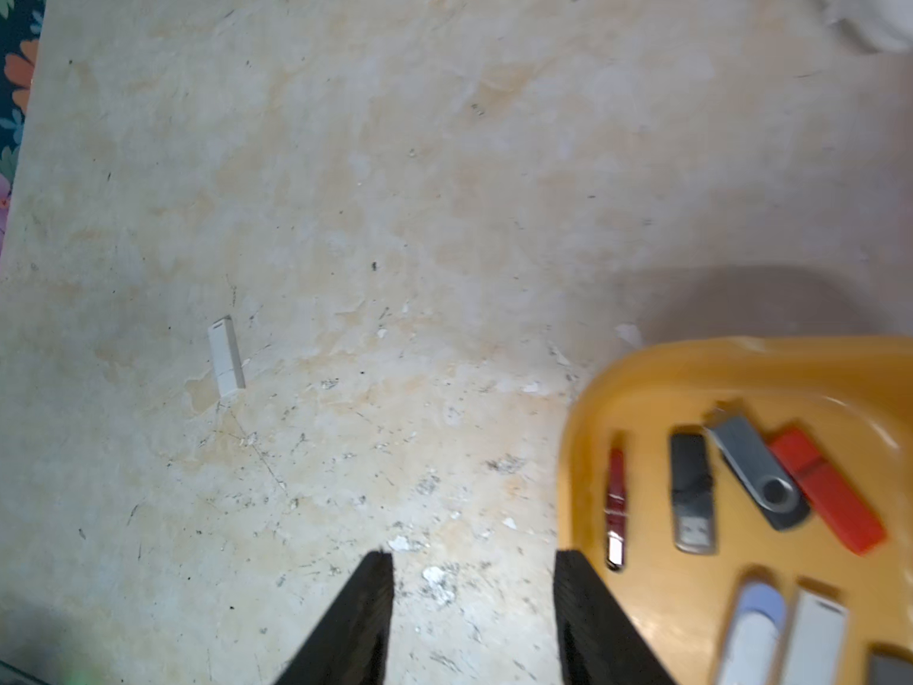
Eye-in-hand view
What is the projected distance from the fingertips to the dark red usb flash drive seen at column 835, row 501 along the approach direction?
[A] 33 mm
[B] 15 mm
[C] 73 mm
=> [C] 73 mm
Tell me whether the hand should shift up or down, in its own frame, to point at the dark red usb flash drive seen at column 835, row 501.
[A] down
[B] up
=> [A] down
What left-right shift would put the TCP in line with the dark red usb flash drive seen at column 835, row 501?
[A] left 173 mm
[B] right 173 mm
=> [B] right 173 mm
